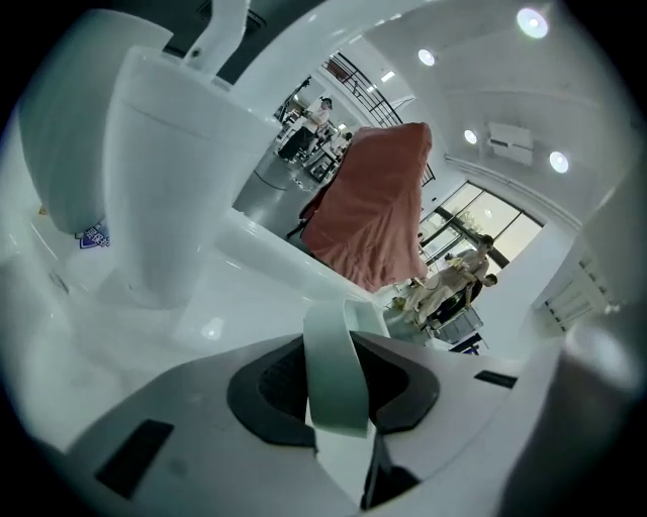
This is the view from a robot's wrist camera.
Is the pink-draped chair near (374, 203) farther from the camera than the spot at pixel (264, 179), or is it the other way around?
spot at pixel (264, 179)
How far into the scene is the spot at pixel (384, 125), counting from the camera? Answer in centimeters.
391.9
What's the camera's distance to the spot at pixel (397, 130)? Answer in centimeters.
36.4
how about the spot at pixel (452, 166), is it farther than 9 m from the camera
no
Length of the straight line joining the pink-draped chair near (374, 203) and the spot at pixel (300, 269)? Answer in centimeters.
43.5
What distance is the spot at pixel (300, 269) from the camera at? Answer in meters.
0.161
